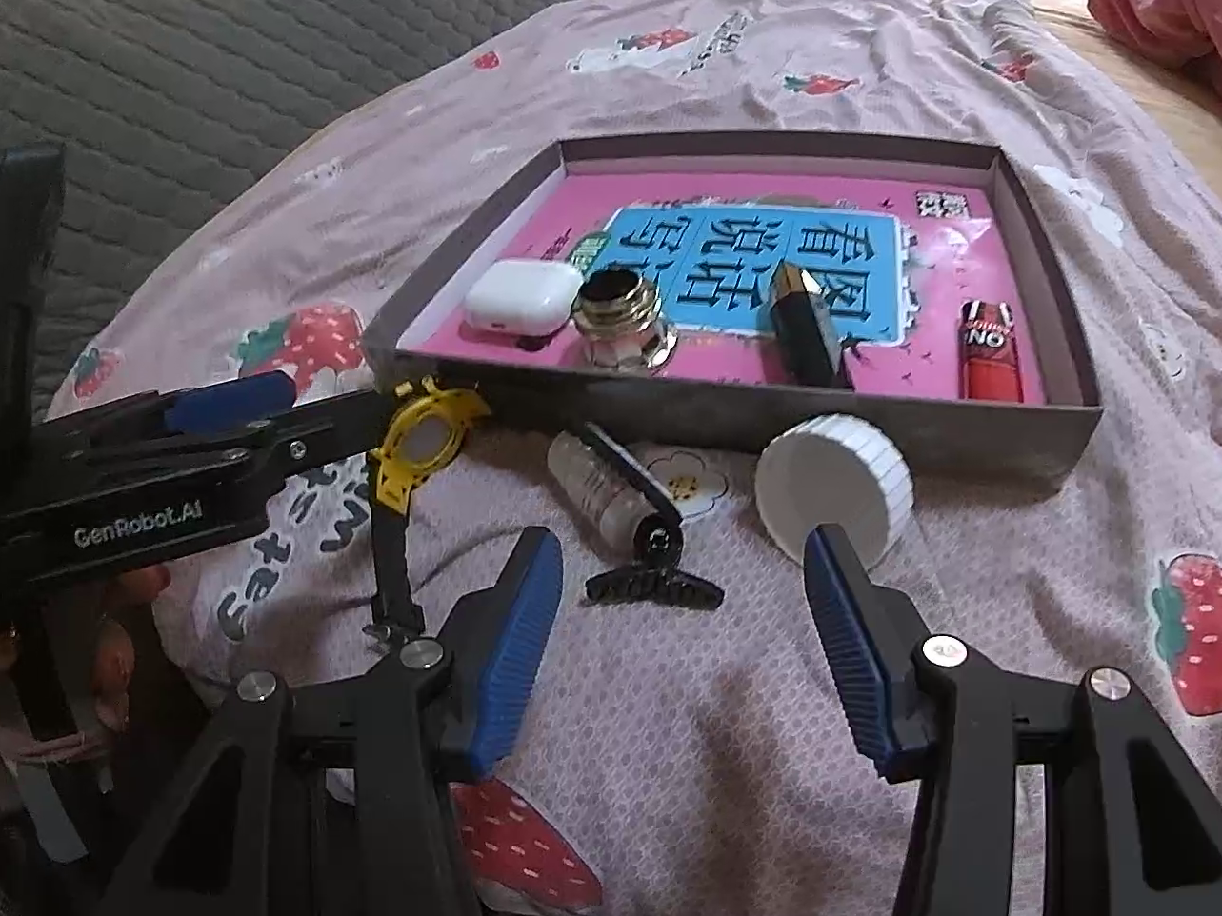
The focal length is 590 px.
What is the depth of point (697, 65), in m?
0.557
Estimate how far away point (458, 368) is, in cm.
22.2
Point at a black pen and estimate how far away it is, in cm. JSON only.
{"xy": [803, 323], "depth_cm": 22.0}
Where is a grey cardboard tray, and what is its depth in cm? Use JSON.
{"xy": [789, 418], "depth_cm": 19.1}
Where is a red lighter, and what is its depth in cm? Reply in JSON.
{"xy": [993, 356], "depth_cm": 20.6}
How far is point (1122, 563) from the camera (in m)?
0.147
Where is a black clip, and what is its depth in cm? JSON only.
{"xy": [655, 585], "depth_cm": 17.8}
